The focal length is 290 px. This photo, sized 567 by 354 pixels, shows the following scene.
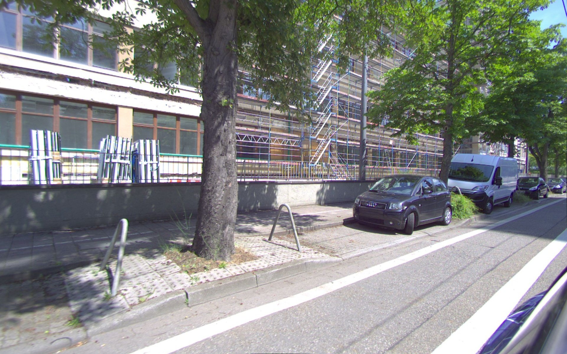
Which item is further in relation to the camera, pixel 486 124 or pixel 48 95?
pixel 486 124

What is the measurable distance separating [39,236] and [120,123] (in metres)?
11.0

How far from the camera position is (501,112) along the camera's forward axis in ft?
54.7

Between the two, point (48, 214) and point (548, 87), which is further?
point (548, 87)

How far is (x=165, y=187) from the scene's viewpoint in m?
8.13

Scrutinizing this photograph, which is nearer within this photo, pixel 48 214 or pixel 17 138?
pixel 48 214

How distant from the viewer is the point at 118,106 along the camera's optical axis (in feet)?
50.8

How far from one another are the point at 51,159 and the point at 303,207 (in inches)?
370

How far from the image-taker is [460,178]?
12607 millimetres

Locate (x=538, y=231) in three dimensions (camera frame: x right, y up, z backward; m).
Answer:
(6.89, -1.49, -7.80)

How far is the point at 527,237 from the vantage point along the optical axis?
7.17m

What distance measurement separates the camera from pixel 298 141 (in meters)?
21.6

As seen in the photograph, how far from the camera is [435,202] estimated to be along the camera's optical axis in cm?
866

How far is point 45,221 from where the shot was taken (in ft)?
21.2

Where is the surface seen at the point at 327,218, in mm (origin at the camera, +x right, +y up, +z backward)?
(1453, -1298, -8883)

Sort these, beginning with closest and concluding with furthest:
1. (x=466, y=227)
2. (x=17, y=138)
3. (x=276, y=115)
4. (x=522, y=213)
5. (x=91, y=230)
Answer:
(x=91, y=230) < (x=466, y=227) < (x=522, y=213) < (x=17, y=138) < (x=276, y=115)

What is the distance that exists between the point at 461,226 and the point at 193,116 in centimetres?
1525

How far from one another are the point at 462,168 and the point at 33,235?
1591 centimetres

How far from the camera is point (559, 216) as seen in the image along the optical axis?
1074 cm

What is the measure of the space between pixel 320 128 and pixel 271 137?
376cm

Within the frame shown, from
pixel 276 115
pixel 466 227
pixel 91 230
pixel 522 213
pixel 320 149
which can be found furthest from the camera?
pixel 320 149

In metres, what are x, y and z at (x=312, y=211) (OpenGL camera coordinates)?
(1.13, -1.27, -10.18)

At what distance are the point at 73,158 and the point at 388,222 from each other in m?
14.6
